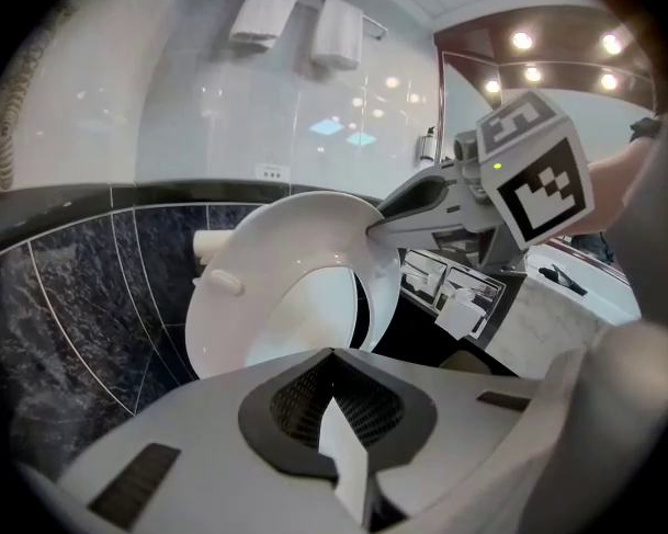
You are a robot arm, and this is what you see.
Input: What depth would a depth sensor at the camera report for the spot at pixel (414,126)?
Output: ~56.3 centimeters
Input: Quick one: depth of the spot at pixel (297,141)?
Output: ~41.5 centimeters
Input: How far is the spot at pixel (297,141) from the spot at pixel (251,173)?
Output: ~16.6 centimeters
